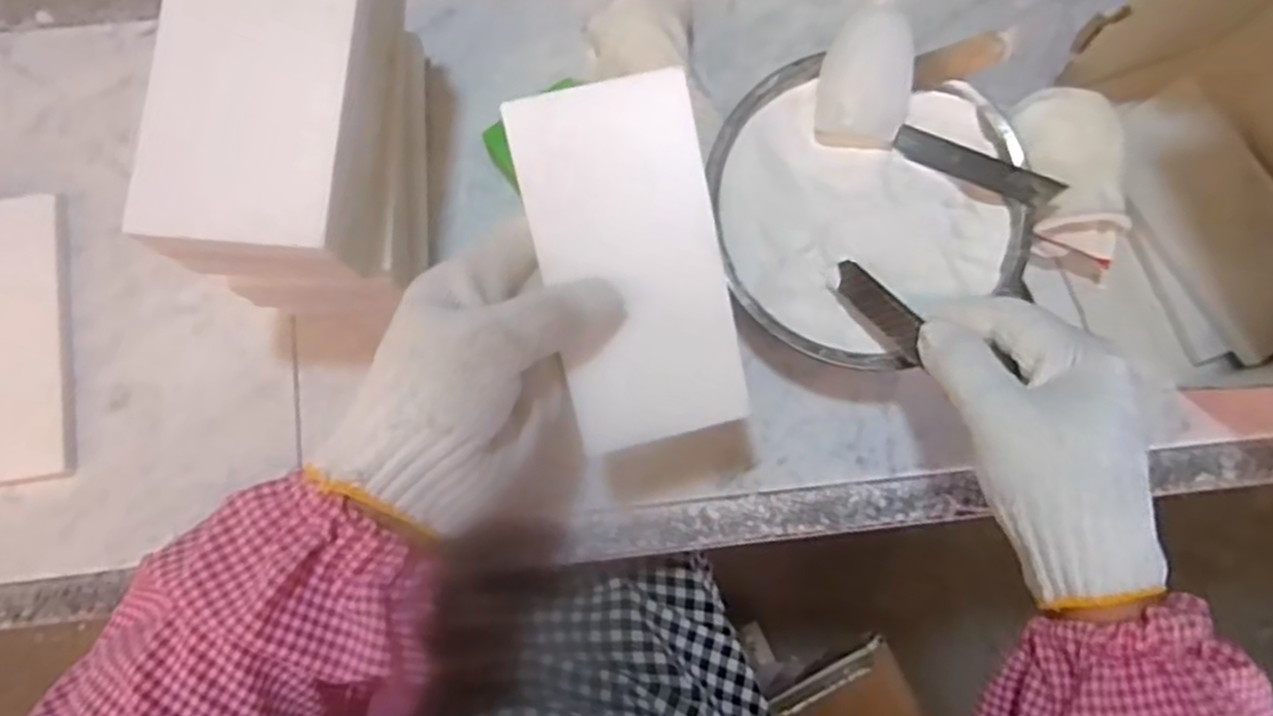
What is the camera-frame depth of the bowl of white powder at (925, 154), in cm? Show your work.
Edge pixels: (711, 208), (1034, 208)
Actual size across the line of sight ≈ 17.0 cm
Apparent size = 1034 - 711 = 323 px
Focal length ≈ 810 px
Depth = focal length · actual size / apparent size = 810 · 17.0 / 323 = 42.6 cm
